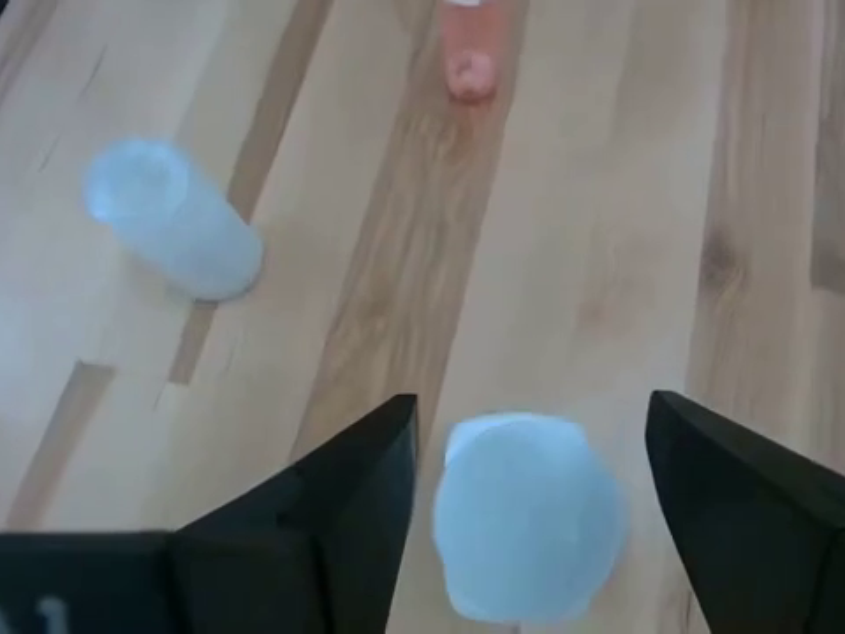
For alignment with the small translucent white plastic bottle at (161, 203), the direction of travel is left.
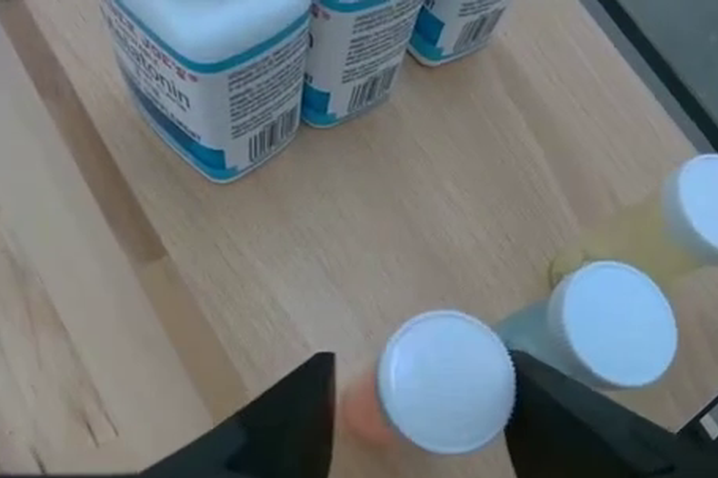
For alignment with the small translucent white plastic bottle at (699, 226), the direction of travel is right.
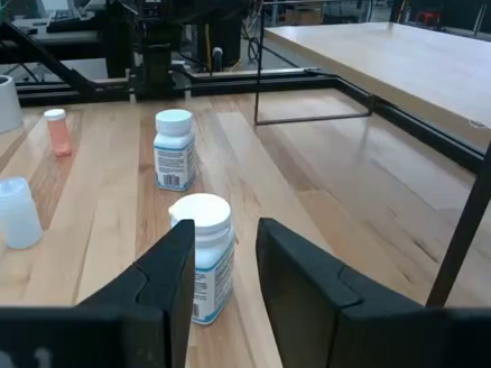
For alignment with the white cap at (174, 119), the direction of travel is left.
